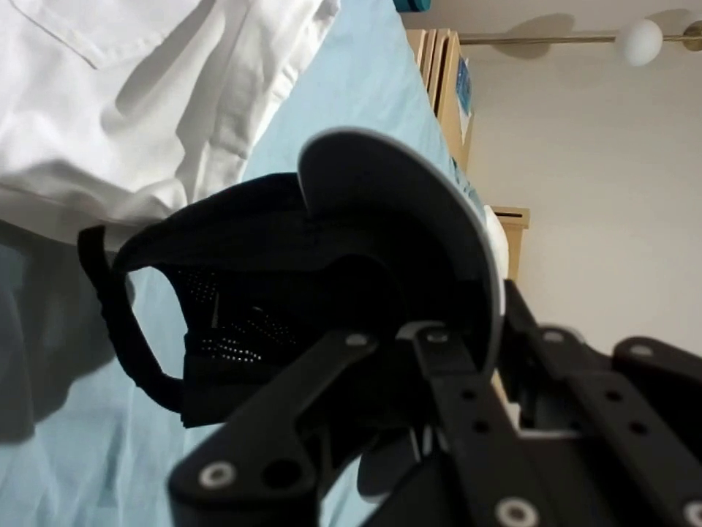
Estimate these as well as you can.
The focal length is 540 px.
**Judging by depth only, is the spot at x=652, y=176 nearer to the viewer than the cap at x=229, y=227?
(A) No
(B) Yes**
A

